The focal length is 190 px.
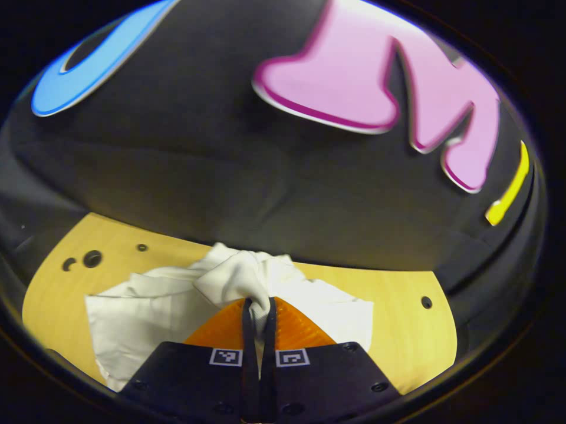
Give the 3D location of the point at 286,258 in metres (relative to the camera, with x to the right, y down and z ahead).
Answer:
(0.009, 0.102, 0.357)

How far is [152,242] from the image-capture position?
1.120ft

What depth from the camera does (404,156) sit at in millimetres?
157

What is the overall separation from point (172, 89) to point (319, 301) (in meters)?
0.411

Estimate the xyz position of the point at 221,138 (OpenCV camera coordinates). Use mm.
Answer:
(-55, -78, 157)

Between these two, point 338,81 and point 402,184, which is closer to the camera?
point 338,81

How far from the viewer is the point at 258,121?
0.143 metres

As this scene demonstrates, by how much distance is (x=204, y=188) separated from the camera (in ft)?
0.686

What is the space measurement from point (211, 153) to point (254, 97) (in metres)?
0.078

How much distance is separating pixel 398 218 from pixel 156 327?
41.4 centimetres

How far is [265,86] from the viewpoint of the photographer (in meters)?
0.114

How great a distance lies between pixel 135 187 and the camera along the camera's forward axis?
207 millimetres

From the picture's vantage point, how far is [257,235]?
299 mm

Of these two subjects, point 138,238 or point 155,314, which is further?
point 138,238

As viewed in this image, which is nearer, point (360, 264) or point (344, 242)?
point (344, 242)

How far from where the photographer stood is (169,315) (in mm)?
214

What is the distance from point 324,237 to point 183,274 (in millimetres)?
252
